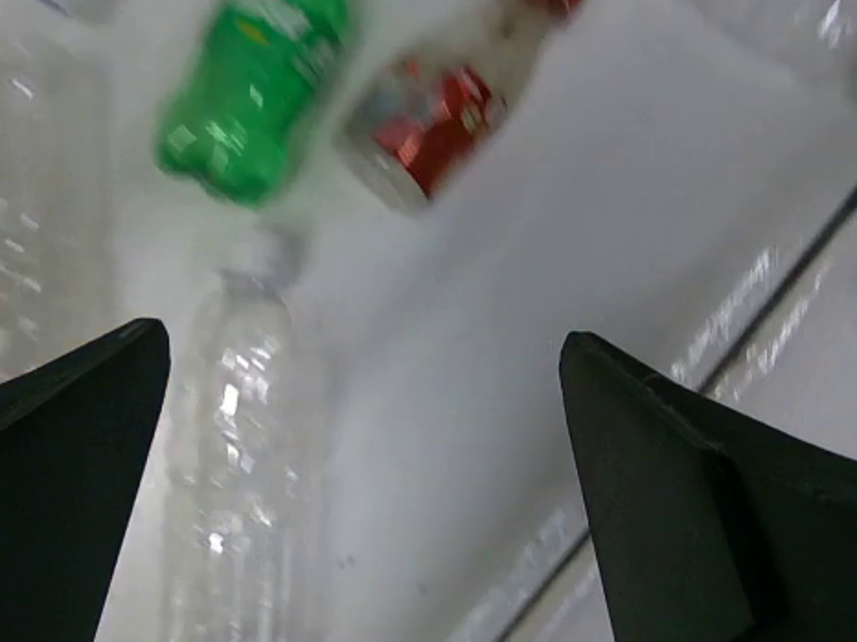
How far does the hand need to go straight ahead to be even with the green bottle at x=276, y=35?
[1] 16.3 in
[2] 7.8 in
2
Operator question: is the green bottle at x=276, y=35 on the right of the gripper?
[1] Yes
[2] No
2
